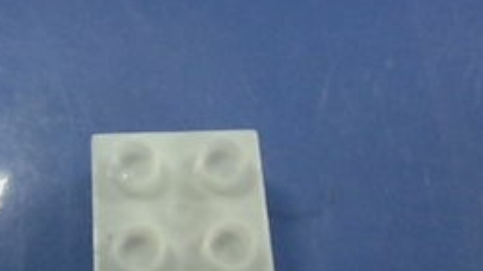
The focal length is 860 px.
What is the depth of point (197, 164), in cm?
16.0
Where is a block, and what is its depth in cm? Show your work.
Location: (181, 221)
Edge pixels: (94, 217), (266, 213)
Apparent size = √((266 − 94)² + (217 − 213)²) = 172 px
True size ≈ 3.2 cm
Distance = focal length × true size ÷ apparent size = 860 × 3.2 ÷ 172 = 16.0 cm
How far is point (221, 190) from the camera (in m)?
0.158
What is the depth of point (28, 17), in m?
0.199
